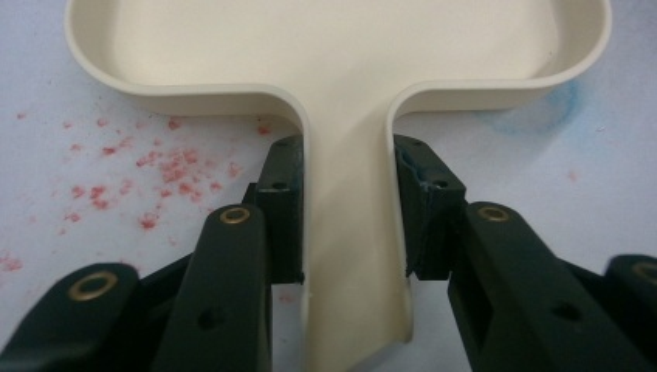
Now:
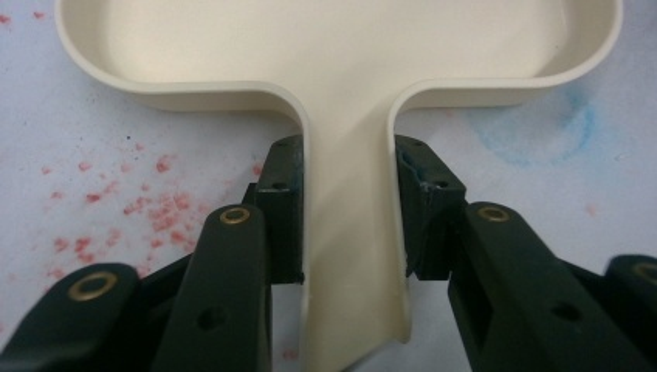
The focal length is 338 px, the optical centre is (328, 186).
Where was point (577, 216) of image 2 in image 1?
[559, 181]
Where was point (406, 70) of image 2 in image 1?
[402, 43]
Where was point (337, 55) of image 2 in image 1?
[338, 28]
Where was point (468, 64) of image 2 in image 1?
[460, 40]
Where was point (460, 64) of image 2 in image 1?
[453, 39]
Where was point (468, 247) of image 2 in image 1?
on the gripper
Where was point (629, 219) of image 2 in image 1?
[609, 185]
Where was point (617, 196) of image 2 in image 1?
[598, 164]
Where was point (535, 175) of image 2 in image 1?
[521, 143]
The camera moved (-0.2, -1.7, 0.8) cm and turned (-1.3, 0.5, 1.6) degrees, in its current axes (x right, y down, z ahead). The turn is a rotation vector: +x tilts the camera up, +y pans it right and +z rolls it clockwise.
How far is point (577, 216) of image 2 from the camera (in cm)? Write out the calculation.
In image 1: (559, 181)
Lens distortion: small
Corrected for the turn = (559, 181) rotated by (1.3, -0.5, -1.6) degrees = (555, 167)
Parallax in y = 167 - 216 = -49 px
Pixels from centre = 167 - 186 = -19 px
Depth = (focal length * move down - pixels from centre * move ahead) / parallax = (338 * (-1.7) - (-19) * 0.8) / (-49) = (-574.6 - (-15.2)) / (-49) = -559.4 / (-49) = 11.4 cm
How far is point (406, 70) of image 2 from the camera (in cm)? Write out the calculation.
In image 1: (402, 43)
Lens distortion: small
Corrected for the turn = (402, 43) rotated by (1.3, -0.5, -1.6) degrees = (395, 32)
Parallax in y = 32 - 70 = -38 px
Pixels from centre = 32 - 186 = -154 px
Depth = (focal length * move down - pixels from centre * move ahead) / parallax = (338 * (-1.7) - (-154) * 0.8) / (-38) = (-574.6 - (-123.2)) / (-38) = -451.4 / (-38) = 11.9 cm
